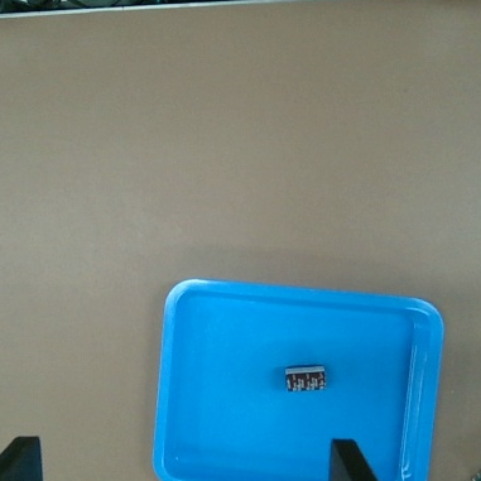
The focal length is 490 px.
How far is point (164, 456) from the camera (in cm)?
60.5
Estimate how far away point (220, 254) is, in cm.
61.8
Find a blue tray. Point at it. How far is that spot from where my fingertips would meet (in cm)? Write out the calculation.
Where the fingertips would meet: at (185, 466), depth ≈ 16.4 cm
Blue tray: at (235, 434), depth ≈ 62.4 cm
Forward = object depth - fingertip depth = 62.4 - 16.4 = 46.0 cm
Right of the fingertips ≈ 3.5 cm
Down from the fingertips ≈ 13.3 cm
Straight-line distance = √(forward² + right² + down²) = √(46.0² + 3.5² + 13.3²) = 48.0 cm
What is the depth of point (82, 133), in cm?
62.2
